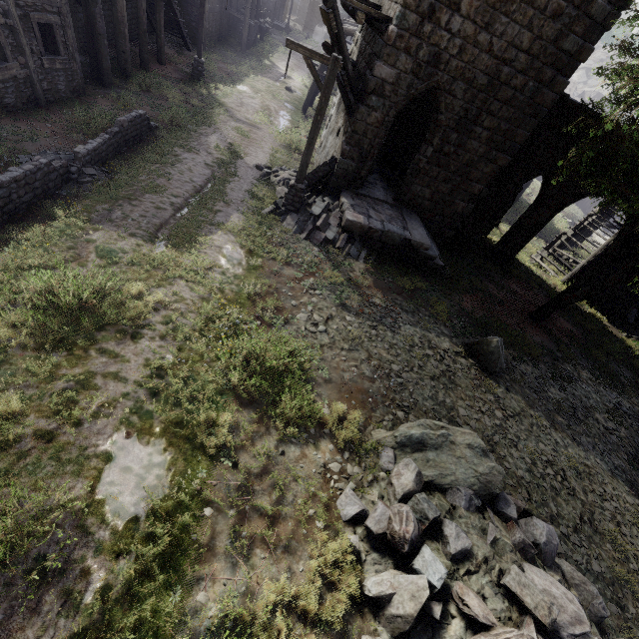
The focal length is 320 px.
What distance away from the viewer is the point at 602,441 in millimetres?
9023

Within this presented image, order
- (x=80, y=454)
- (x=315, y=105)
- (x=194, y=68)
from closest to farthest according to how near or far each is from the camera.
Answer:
(x=80, y=454) → (x=194, y=68) → (x=315, y=105)

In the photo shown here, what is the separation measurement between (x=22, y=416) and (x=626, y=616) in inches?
396

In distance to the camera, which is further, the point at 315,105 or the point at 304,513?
the point at 315,105

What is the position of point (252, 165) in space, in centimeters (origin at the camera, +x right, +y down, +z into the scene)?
(-283, -648, 1341)

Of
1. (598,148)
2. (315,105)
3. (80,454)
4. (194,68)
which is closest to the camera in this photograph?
(80,454)

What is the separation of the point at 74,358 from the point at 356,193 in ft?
35.5

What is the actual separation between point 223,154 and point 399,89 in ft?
23.7

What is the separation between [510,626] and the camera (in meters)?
4.15

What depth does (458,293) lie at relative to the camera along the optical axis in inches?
472

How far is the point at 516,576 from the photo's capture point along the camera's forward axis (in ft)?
14.4

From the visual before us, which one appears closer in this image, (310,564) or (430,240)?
(310,564)

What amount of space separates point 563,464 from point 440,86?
1133 cm

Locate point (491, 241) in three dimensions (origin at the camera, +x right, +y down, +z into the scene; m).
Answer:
(9.82, -4.47, 18.22)

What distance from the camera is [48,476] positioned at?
152 inches

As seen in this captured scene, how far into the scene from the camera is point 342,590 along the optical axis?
4.18 meters

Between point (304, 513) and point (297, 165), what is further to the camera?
point (297, 165)

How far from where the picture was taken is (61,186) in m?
8.13

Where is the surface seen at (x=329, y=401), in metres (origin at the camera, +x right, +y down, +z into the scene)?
(0.20, 1.58, 6.11)

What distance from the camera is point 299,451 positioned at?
17.5ft

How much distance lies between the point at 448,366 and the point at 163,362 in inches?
273

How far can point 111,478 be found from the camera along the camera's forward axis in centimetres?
405

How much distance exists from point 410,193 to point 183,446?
39.7 feet
